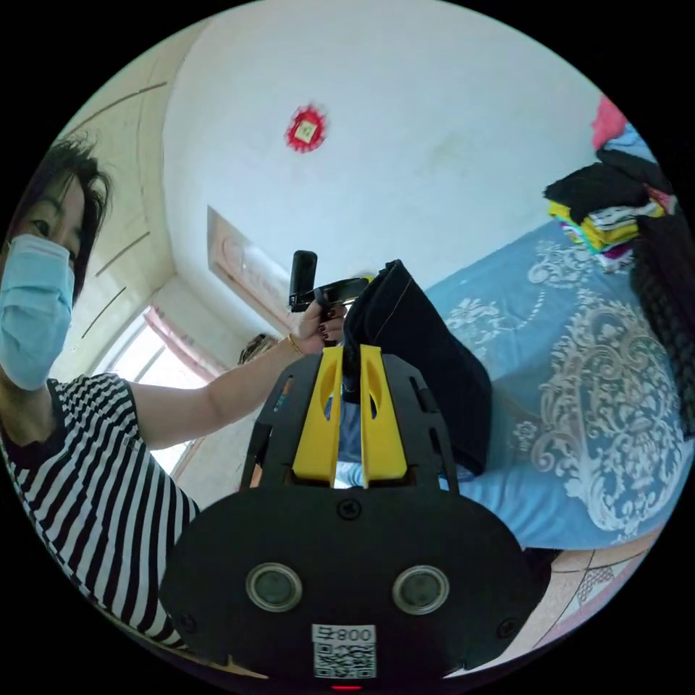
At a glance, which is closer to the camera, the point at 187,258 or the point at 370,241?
the point at 370,241

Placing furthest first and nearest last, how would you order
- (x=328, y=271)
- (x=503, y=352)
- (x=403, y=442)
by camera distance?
(x=328, y=271), (x=503, y=352), (x=403, y=442)

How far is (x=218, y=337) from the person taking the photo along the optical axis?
282.7 centimetres

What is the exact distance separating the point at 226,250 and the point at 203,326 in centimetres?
157.8

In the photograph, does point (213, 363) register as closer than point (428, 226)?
No

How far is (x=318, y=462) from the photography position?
0.205 ft

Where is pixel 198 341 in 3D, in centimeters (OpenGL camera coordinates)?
(-237.2, 19.5, -266.5)

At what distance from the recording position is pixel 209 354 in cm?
270.9

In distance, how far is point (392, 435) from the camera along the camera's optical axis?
71 millimetres

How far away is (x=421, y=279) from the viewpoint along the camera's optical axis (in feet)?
3.266

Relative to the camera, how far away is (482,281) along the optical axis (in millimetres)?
651

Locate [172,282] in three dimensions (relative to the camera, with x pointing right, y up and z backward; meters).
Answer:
(-3.090, 1.227, -2.607)

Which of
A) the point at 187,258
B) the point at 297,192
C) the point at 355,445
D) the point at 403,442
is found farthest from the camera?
the point at 187,258

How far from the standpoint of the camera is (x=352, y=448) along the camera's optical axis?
573mm

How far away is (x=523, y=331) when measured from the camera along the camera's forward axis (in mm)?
388

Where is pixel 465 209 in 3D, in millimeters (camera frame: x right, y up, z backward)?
(462, 582, -629)

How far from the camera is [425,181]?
61.9cm

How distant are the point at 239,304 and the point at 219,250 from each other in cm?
71.6

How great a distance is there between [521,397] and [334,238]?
1129 mm

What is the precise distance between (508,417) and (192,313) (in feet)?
12.538

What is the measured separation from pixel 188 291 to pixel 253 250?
220.7 cm

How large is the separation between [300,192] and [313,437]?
4.119 ft

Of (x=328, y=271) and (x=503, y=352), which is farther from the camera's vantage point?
(x=328, y=271)
